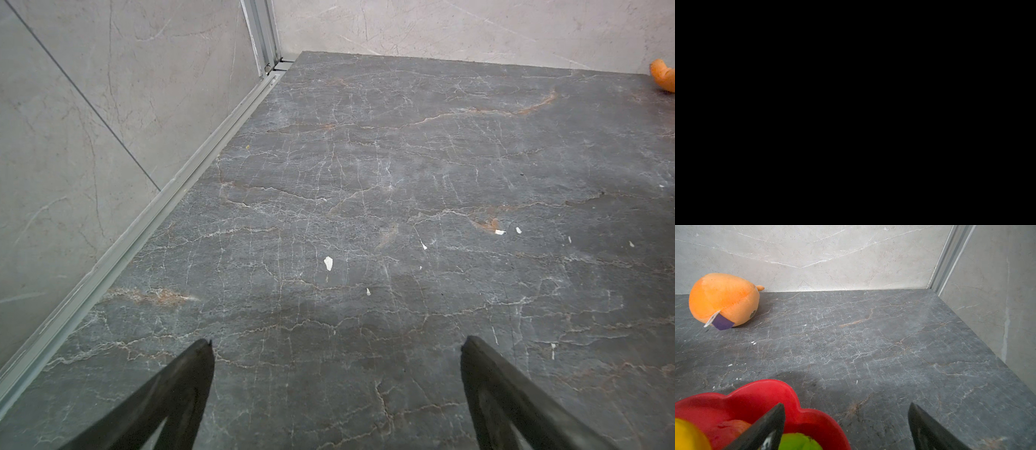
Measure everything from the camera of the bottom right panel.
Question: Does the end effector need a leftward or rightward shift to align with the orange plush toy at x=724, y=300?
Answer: left

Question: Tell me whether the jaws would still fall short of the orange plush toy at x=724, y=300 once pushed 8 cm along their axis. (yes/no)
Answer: Yes

